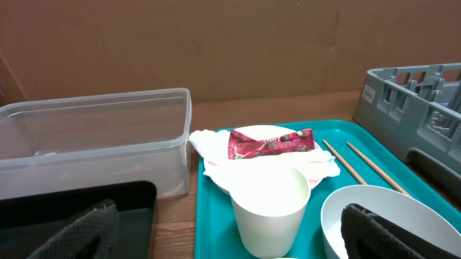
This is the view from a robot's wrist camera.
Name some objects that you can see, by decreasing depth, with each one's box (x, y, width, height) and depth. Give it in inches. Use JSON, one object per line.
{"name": "clear plastic container", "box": [0, 88, 192, 111], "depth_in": 17.1}
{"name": "white plate", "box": [204, 125, 135, 69], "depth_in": 16.8}
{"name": "red snack bar", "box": [228, 129, 87, 31], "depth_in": 14.8}
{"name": "gray plastic dish rack", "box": [353, 63, 108, 136], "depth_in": 14.0}
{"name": "white napkin", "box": [189, 130, 151, 64], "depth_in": 13.7}
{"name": "wooden chopstick", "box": [346, 142, 65, 55], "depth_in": 13.0}
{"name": "black tray", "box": [0, 181, 157, 78], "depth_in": 11.4}
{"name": "teal tray", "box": [195, 120, 266, 139], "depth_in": 10.6}
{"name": "white bowl", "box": [321, 185, 140, 74], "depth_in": 10.2}
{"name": "white cup", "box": [230, 164, 80, 94], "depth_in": 10.0}

